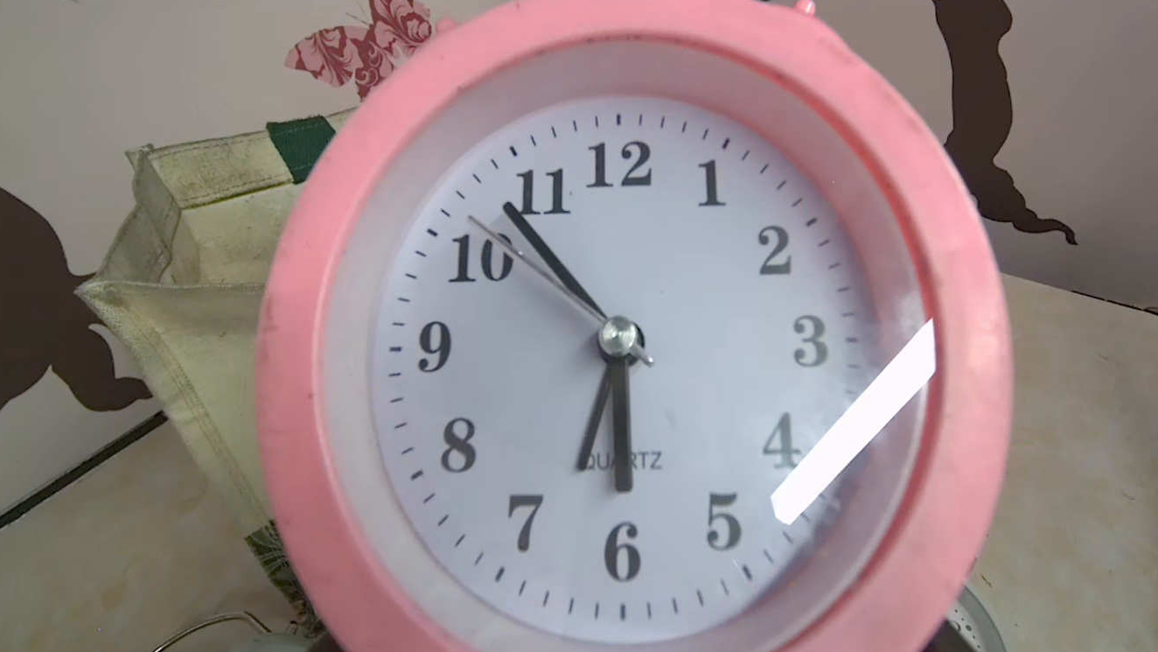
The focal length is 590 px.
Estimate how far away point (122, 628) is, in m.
0.349
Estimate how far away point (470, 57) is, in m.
0.091
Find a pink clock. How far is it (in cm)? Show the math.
Pixel: (632, 347)
Opposite edges: (258, 391), (1010, 384)
Span in the image = √((1010 − 258)² + (391 − 384)²) = 752 px
Real span ≈ 10.1 cm
Depth = focal length × real span ÷ span in the image = 590 × 10.1 ÷ 752 = 7.9 cm
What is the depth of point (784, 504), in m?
0.079
